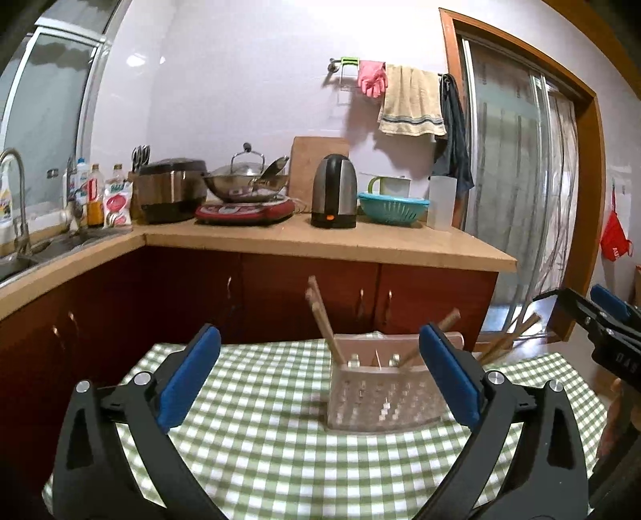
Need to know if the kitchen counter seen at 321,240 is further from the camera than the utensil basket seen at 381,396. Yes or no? yes
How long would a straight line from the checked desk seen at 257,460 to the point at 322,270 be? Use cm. 45.8
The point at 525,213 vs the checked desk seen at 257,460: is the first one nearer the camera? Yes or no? no
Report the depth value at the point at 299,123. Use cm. 102.1
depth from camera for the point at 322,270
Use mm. 618
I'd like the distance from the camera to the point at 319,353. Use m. 0.491
